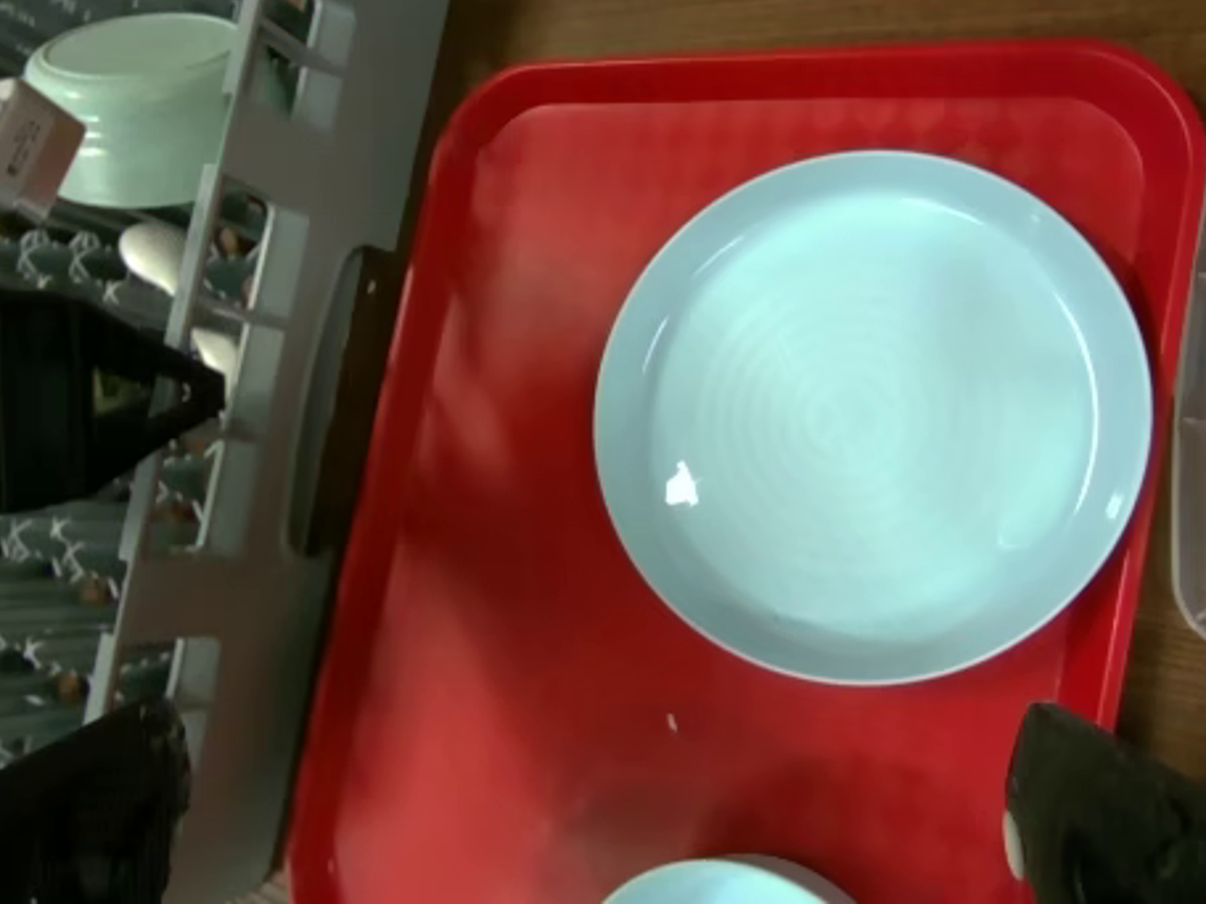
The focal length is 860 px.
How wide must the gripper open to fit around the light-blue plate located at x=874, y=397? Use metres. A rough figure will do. 0.19
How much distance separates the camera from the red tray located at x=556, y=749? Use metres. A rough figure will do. 0.34
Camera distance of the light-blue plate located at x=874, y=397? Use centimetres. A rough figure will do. 31
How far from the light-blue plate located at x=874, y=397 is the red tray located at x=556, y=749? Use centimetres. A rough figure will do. 18
